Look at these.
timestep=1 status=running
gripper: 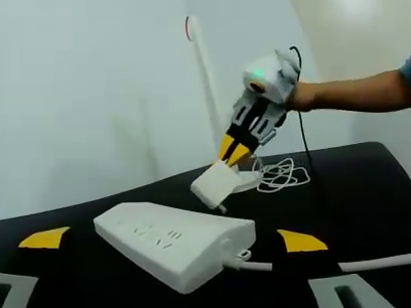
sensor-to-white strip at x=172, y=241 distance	17.5 cm
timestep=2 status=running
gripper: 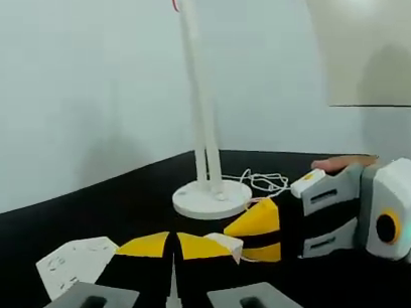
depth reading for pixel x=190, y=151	84.6 cm
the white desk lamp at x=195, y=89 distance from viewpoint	36.7 cm
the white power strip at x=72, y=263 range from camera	16.6 cm
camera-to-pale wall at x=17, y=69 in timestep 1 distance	37.3 cm
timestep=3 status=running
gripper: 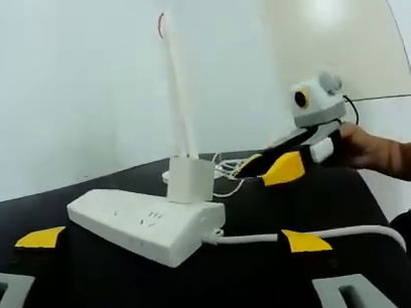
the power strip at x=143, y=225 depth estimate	19.0 cm
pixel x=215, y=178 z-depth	47.8 cm
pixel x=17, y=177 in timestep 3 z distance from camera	38.0 cm
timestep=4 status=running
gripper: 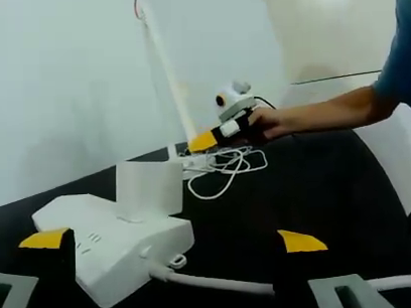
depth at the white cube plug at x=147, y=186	17.4 cm
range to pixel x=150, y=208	17.7 cm
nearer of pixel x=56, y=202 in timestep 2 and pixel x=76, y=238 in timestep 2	pixel x=76, y=238 in timestep 2
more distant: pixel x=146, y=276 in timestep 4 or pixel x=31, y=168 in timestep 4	pixel x=31, y=168 in timestep 4
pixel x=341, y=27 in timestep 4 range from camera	48.3 cm
